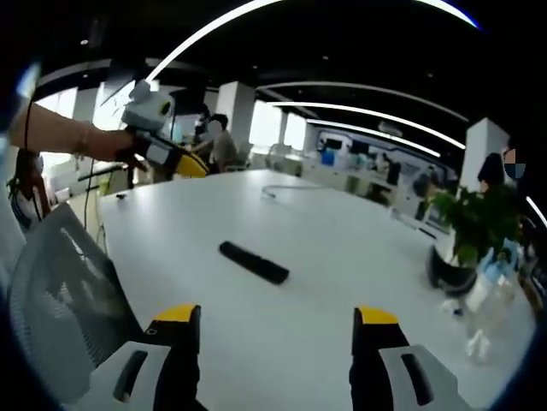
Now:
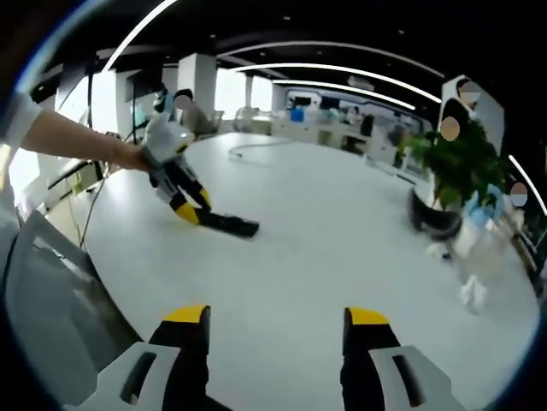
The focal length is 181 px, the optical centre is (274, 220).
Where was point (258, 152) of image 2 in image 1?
[289, 194]
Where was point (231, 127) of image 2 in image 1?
[263, 162]
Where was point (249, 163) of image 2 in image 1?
[281, 204]
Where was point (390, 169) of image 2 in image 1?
[413, 222]
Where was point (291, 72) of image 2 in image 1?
[324, 112]
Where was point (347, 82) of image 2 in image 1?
[377, 127]
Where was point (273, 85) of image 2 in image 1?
[307, 124]
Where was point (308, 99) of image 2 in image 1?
[339, 142]
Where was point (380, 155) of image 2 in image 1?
[404, 205]
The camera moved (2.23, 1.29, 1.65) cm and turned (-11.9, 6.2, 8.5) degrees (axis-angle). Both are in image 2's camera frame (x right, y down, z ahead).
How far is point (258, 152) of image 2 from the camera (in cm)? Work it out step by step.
Match in image 1: (289, 194)
Lens distortion: small
Corrected for the turn = (289, 194) rotated by (11.9, -6.2, -8.5) degrees = (263, 153)
Parallax in x = 263 - 258 = 5 px, too small to triangulate
Depth ~ 75.2 cm
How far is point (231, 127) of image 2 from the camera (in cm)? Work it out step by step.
Match in image 1: (263, 162)
Lens distortion: too large to triangulate
Depth ~ 269.3 cm
